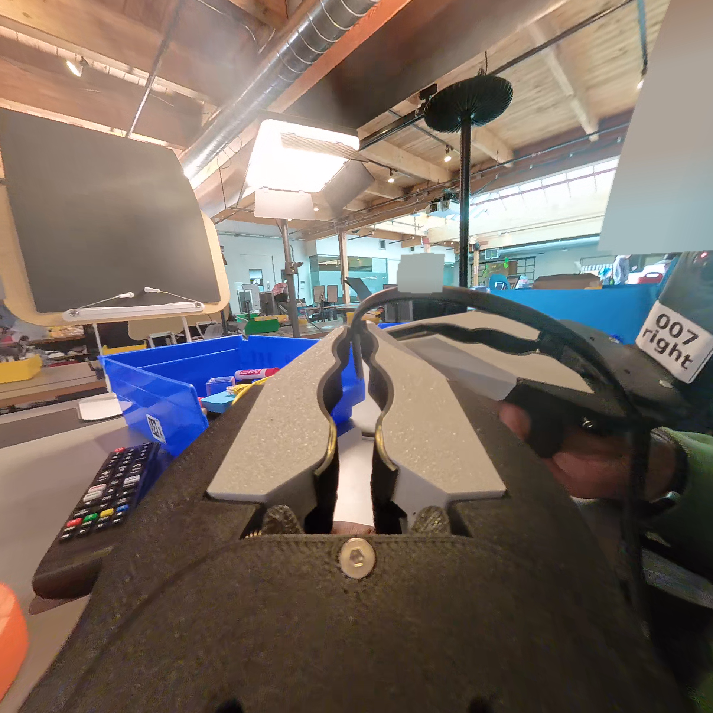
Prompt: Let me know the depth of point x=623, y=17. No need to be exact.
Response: That's 283 cm.

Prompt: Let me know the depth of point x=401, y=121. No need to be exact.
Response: That's 356 cm.

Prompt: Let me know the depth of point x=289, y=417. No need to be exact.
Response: That's 8 cm.

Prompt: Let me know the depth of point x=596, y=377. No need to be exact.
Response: That's 15 cm.

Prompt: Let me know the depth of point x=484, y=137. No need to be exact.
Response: That's 459 cm.

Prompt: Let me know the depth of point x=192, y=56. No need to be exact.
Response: That's 287 cm.

